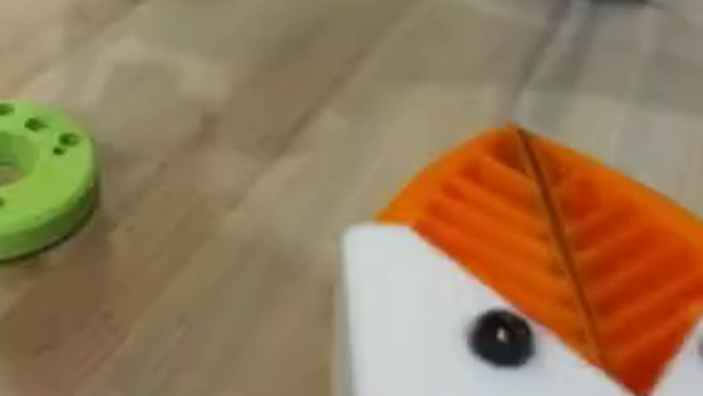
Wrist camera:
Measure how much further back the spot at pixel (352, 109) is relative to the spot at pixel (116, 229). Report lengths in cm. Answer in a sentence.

In this image, the spot at pixel (352, 109) is behind the spot at pixel (116, 229) by roughly 9.2 cm.

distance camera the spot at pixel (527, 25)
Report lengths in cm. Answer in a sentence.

The camera sees the spot at pixel (527, 25) at a depth of 57.1 cm.

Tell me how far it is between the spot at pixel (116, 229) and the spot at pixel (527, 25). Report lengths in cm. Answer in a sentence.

As the crow flies, the spot at pixel (116, 229) to the spot at pixel (527, 25) is 30.9 cm.

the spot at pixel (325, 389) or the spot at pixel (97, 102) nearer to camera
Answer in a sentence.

Of the spot at pixel (97, 102) and the spot at pixel (325, 389), the one nearer the lens is the spot at pixel (325, 389).

